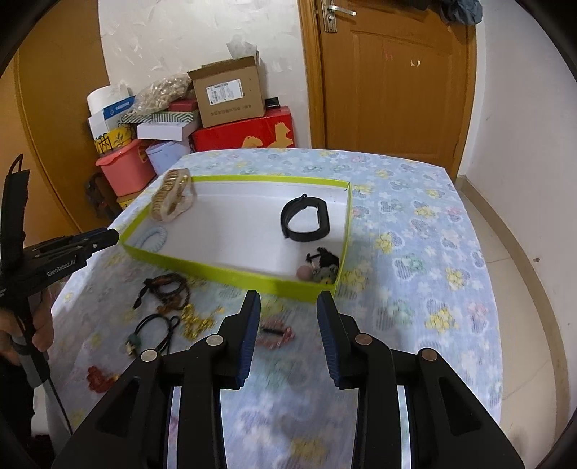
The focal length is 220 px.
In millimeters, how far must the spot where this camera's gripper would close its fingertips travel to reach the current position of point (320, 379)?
72

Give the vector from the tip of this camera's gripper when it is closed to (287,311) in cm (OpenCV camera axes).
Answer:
(-0.1, 2.4, 5.8)

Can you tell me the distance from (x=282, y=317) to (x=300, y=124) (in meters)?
0.943

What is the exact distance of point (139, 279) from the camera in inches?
8.93

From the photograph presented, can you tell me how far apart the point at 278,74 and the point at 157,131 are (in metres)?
0.537

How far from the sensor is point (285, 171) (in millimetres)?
355

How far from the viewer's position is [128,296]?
0.210 m

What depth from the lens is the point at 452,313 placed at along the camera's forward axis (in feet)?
0.517

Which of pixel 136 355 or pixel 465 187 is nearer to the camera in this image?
pixel 136 355

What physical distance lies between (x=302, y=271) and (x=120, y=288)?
22.7cm

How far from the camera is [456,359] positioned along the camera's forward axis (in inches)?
5.03

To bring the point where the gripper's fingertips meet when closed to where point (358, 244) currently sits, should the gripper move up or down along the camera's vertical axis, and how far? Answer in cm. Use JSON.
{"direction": "up", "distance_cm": 3.4}

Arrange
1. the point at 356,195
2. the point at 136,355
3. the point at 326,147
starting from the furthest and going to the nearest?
the point at 326,147 > the point at 356,195 > the point at 136,355

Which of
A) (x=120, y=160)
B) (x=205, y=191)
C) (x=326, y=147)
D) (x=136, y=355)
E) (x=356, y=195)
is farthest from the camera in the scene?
(x=326, y=147)

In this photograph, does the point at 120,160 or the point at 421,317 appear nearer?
the point at 421,317

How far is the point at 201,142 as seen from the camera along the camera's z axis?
0.767 m

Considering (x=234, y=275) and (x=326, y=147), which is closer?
(x=234, y=275)

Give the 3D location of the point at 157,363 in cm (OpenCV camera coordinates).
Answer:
(-4.5, 4.2, 5.8)

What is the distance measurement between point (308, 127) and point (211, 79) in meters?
0.489

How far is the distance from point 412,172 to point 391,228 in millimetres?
162

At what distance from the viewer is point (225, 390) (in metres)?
0.140

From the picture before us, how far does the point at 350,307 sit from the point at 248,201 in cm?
19.8

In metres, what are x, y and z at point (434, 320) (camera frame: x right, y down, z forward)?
(0.131, 0.070, 0.158)

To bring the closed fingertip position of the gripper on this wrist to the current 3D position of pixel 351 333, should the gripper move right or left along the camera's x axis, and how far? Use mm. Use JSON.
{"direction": "right", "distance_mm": 24}

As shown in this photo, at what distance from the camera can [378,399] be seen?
0.154 feet

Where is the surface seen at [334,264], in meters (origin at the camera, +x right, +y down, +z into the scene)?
(0.042, 0.020, 0.193)

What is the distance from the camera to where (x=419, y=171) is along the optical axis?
0.327 m
